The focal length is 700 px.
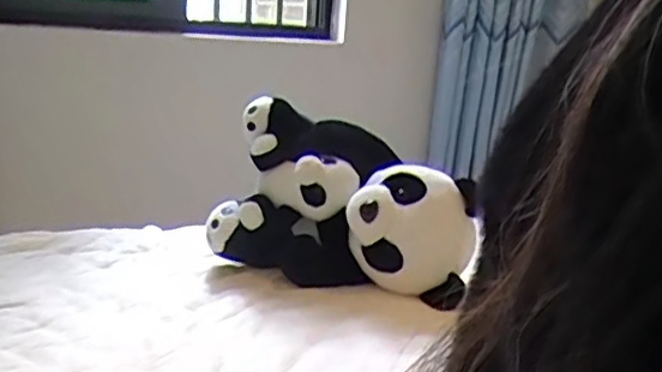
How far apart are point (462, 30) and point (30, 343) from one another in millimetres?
1821

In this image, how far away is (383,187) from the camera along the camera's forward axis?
1.165m

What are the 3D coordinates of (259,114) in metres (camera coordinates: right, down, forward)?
(-0.126, -0.126, 1.233)

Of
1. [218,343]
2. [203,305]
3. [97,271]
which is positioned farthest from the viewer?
[97,271]

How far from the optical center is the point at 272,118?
124.9 centimetres

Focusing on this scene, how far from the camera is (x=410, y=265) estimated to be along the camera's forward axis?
116.5 centimetres

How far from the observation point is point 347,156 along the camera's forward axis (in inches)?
49.54

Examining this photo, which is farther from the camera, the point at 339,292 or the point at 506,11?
the point at 506,11

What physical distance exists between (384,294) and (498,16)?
5.062 ft

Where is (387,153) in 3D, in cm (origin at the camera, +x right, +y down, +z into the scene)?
(10.7, -6.2, 131.2)

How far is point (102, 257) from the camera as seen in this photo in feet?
4.296

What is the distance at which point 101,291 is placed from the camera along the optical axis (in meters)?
1.151

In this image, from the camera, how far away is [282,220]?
1212 mm

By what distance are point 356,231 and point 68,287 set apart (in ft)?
1.611

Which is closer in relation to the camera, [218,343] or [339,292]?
[218,343]

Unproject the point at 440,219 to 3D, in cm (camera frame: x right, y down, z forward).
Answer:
(18.5, 5.6, 117.3)

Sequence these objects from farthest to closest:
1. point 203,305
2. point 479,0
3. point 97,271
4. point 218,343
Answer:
point 479,0, point 97,271, point 203,305, point 218,343

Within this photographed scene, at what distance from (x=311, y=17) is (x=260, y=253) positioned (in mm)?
1258

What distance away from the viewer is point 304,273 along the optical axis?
1221 millimetres

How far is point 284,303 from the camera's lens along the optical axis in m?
1.160

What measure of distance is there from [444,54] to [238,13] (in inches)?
30.76

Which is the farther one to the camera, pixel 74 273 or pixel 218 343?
pixel 74 273

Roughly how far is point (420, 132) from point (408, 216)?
1331mm
